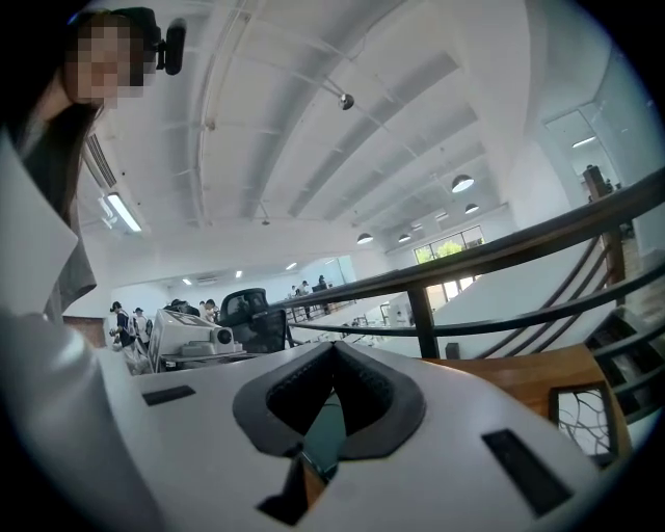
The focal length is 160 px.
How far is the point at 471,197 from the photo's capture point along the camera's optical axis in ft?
12.273

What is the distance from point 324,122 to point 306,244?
10.765ft

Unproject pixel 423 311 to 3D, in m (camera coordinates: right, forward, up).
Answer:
(0.300, 0.480, -0.151)

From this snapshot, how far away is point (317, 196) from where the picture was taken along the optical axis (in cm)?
414.6

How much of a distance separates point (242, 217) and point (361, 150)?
3.485 meters

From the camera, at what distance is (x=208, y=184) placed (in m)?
2.505

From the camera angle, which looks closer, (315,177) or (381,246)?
(315,177)

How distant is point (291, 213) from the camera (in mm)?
4604

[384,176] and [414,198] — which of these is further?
[414,198]

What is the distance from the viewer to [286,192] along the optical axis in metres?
3.724

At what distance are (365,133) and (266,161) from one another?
201.5cm

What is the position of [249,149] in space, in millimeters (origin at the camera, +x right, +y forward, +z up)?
(-1506, 2252, 2099)

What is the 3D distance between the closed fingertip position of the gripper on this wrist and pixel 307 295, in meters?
1.023

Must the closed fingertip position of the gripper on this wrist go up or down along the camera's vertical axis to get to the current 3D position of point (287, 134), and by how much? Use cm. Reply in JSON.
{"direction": "up", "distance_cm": 225.0}

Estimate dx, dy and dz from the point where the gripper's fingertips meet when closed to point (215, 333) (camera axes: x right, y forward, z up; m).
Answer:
(-0.138, 0.052, -0.029)

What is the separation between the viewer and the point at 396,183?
3.956 m

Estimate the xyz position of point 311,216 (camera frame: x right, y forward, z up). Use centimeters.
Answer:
(-74.3, 498.2, 161.3)

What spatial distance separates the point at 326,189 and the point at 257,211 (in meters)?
1.970

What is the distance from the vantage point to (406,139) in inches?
104.72

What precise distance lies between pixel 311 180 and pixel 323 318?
12.348ft

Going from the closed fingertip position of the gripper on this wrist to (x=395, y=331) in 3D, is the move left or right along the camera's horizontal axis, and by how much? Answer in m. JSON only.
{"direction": "right", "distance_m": 0.251}

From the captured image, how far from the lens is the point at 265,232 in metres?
4.249

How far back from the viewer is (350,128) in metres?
2.458

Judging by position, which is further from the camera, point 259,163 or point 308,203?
point 308,203

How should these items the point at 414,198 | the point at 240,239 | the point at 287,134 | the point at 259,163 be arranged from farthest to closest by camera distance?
the point at 414,198, the point at 240,239, the point at 259,163, the point at 287,134

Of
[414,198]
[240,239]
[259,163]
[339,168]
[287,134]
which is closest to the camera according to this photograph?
[287,134]

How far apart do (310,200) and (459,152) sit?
4.085 metres
